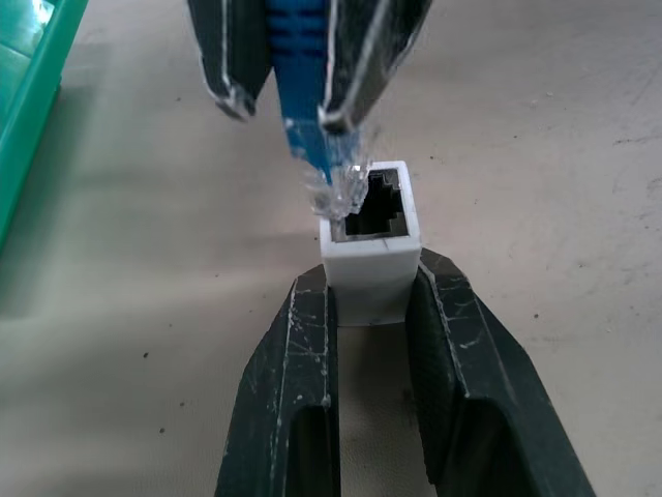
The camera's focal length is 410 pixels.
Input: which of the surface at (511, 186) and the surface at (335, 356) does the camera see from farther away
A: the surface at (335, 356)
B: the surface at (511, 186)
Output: B
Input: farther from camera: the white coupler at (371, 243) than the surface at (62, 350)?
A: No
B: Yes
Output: A
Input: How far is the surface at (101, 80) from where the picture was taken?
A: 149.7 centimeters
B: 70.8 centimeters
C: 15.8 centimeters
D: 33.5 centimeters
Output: C
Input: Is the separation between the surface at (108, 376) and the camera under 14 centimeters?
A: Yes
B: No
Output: A
